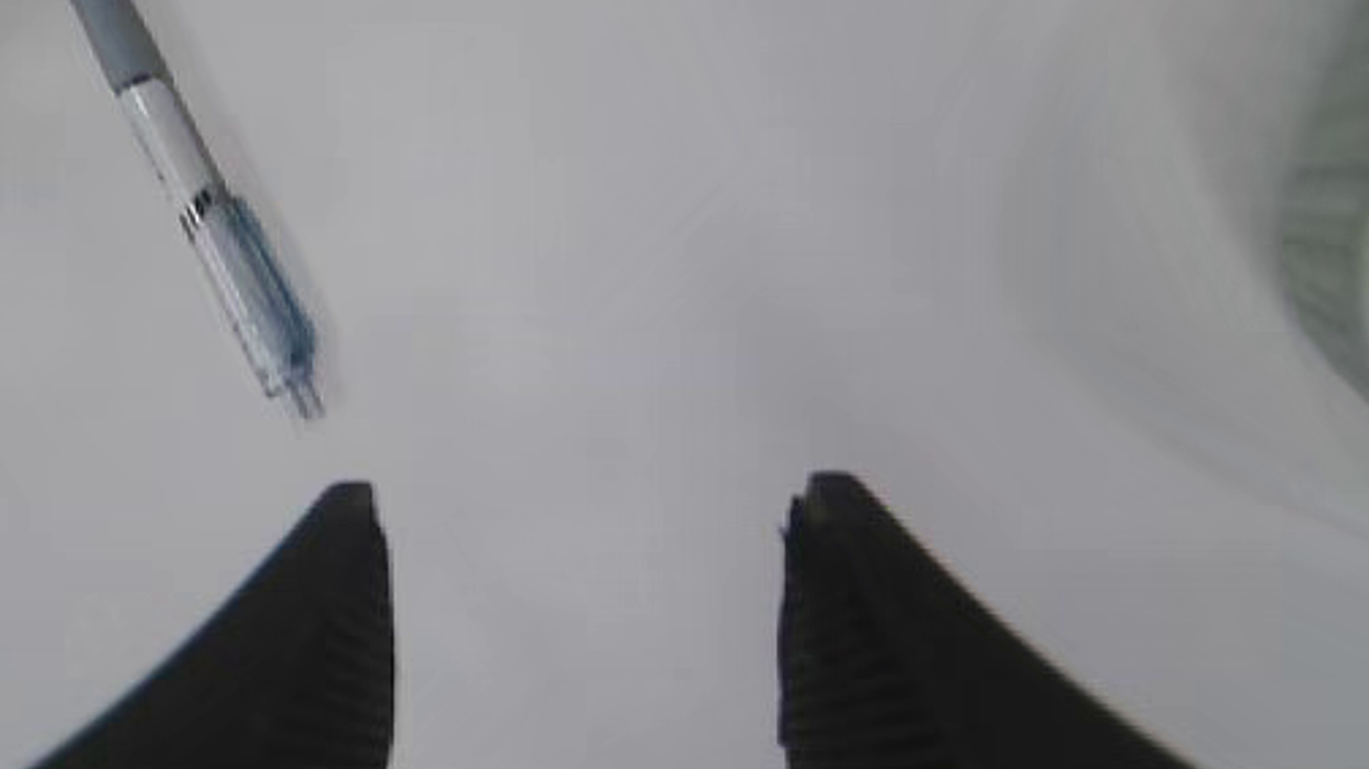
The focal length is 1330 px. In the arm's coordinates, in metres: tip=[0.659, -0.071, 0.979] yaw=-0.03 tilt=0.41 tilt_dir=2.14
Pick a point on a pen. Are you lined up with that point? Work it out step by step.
Pen: at (256, 300)
Spot straight below the gripper: (759, 272)
Gap right in the image ≈ -0.120 m
Gap up in the image ≈ -0.009 m
Image right, in the arm's axes = (cos(yaw), sin(yaw)) = (cos(-0.03), sin(-0.03)) = (1.000, -0.030)
Image up, in the arm's axes = (-sin(yaw), cos(yaw)) = (0.030, 1.000)
Move = gap right · image right + gap up · image up = -0.120 · (1.000, -0.030) + (-0.009) · (0.030, 1.000) = (-0.120, -0.005) m
Goal = tip + move = (0.659, -0.071) + (-0.120, -0.005) = (0.539, -0.076) m
Distance to move = √((-0.120)² + (-0.005)²) = 0.120 m
Lined up (within 0.02 m)? 0.120 ≥ 0.02, so no
